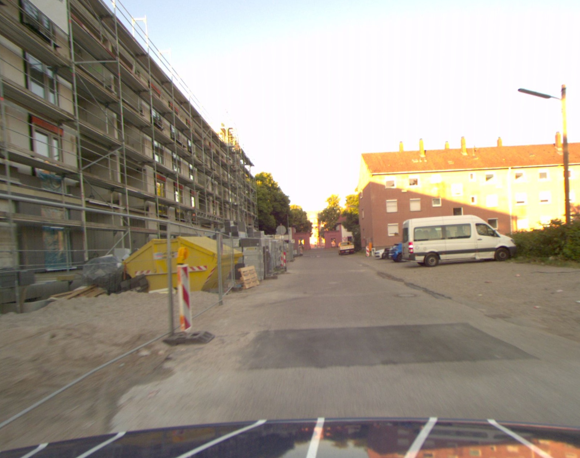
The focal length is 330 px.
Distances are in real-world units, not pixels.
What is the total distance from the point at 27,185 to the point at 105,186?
11.0 feet

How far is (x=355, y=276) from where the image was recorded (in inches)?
608

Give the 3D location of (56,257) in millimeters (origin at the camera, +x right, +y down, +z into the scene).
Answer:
(-8783, 1145, 13561)

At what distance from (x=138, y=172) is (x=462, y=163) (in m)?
34.6

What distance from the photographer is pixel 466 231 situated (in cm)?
1723

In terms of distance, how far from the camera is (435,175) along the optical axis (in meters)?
38.6

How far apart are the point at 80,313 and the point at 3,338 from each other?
455 centimetres

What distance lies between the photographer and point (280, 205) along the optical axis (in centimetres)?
6982

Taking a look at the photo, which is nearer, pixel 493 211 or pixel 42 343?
pixel 42 343

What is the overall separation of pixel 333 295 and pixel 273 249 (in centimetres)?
1192

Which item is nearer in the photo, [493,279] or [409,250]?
[493,279]

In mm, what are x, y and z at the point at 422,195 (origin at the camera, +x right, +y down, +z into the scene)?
(15895, -3948, 38314)

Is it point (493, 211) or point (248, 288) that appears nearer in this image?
point (248, 288)

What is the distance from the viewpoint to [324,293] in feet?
33.0

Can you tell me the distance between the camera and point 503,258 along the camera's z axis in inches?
662

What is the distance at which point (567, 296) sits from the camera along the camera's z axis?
7.36m

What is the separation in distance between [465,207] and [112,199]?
35.9m

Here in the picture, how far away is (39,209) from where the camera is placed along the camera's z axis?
42.2 feet

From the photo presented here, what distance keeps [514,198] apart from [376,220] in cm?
1684

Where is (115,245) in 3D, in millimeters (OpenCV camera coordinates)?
(-8126, 819, 16571)

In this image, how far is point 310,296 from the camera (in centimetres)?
1064

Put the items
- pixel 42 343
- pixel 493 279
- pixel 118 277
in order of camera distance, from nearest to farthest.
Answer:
1. pixel 42 343
2. pixel 493 279
3. pixel 118 277

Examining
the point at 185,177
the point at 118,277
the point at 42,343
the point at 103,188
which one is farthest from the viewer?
the point at 185,177
